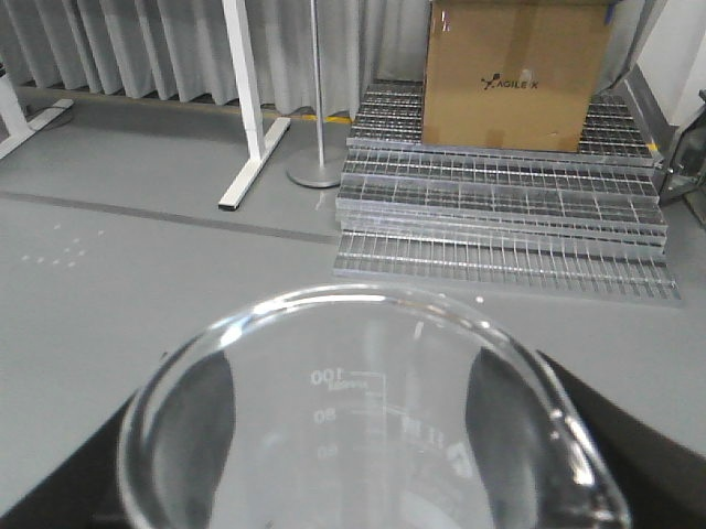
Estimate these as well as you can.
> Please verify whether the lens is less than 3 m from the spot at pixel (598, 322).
yes
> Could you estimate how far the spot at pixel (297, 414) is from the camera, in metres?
0.13 m
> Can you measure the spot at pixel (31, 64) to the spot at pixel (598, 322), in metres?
2.67 m
